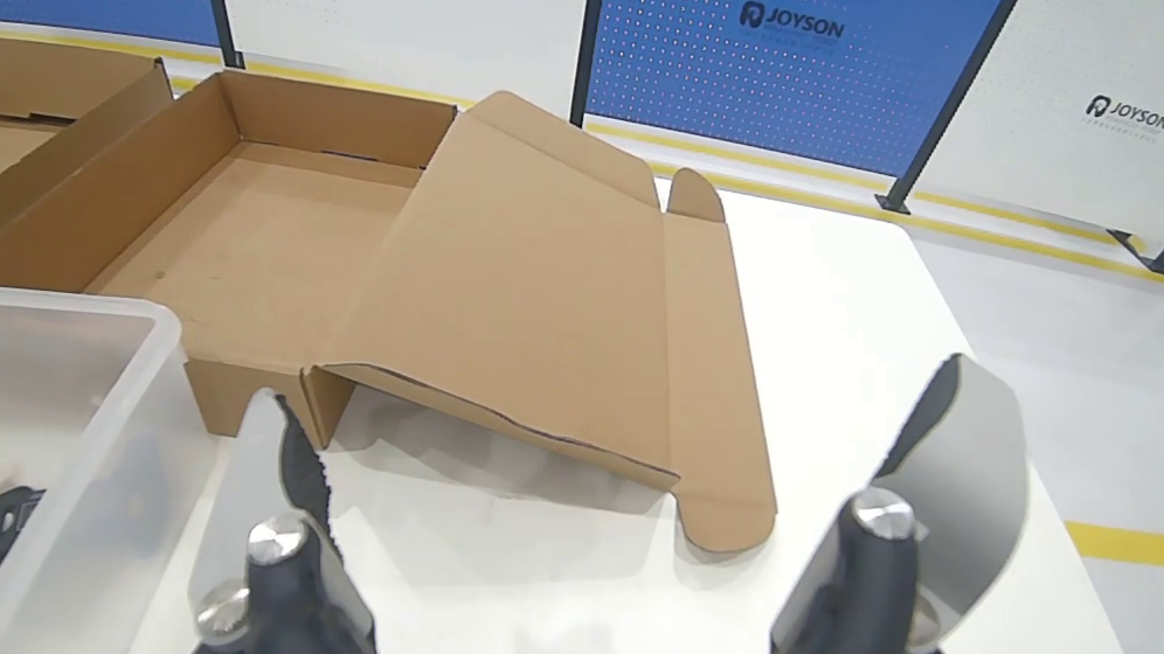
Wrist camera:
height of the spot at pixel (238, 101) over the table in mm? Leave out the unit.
40

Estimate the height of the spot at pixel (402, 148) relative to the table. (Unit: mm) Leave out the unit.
19

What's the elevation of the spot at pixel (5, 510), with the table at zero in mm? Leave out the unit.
19

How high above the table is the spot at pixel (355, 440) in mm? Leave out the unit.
0

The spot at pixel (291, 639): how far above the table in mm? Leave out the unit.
208

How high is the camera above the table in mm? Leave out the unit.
283

